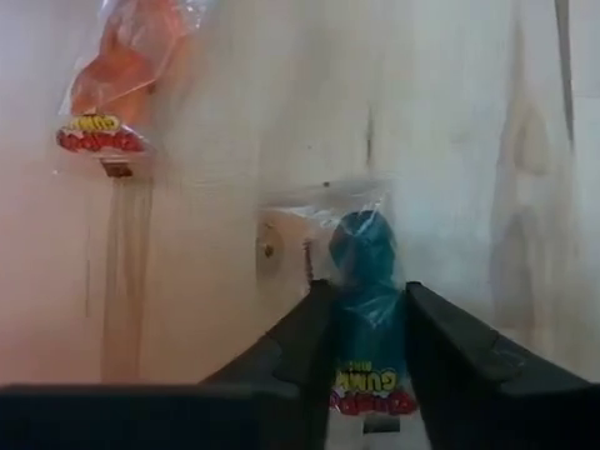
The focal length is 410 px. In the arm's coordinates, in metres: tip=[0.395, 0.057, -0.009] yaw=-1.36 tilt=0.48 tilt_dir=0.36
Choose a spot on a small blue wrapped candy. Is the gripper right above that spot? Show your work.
Small blue wrapped candy: pixel (365, 270)
Where the gripper would land: (370, 299)
Gap right in the picture ≈ -0.001 m
Gap up in the picture ≈ 0.007 m
Picture right, in the arm's axes = (cos(yaw), sin(yaw)) = (cos(-1.36), sin(-1.36)) = (0.209, -0.978)
Picture up, in the arm's axes = (-sin(yaw), cos(yaw)) = (0.978, 0.209)
Move = gap right * picture right + gap up * picture up = -0.001 * (0.209, -0.978) + 0.007 * (0.978, 0.209) = (0.007, 0.002) m
Target = tip + move = (0.395, 0.057) + (0.007, 0.002) = (0.402, 0.059) m
Length of the move = sqrt(0.007^2 + 0.002^2) = 0.007 m
Lined up (within 0.02 m)? 0.007 < 0.02, so yes
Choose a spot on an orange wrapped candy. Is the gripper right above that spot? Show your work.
Orange wrapped candy: pixel (115, 86)
Where the gripper would land: (370, 299)
Gap right in the picture ≈ -0.072 m
Gap up in the picture ≈ 0.059 m
Picture right, in the arm's axes = (cos(yaw), sin(yaw)) = (cos(-1.36), sin(-1.36)) = (0.209, -0.978)
Picture up, in the arm's axes = (-sin(yaw), cos(yaw)) = (0.978, 0.209)
Move = gap right * picture right + gap up * picture up = -0.072 * (0.209, -0.978) + 0.059 * (0.978, 0.209) = (0.043, 0.083) m
Target = tip + move = (0.395, 0.057) + (0.043, 0.083) = (0.438, 0.140) m
Length of the move = sqrt(0.043^2 + 0.083^2) = 0.093 m
Lined up (within 0.02 m)? 0.093 >= 0.02, so no
